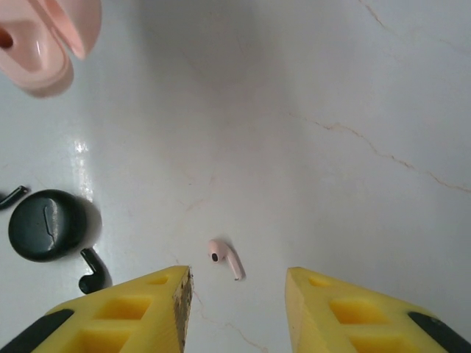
If the image were mirrored left-to-right, which side would the pink earbud seen at column 221, row 249 be on relative to the black earbud seen at column 95, row 270, right or left?
Answer: Left.
To touch the black earbud seen at column 95, row 270 and then the pink earbud seen at column 221, row 249, should the gripper travel to the left or right?
Answer: Right.
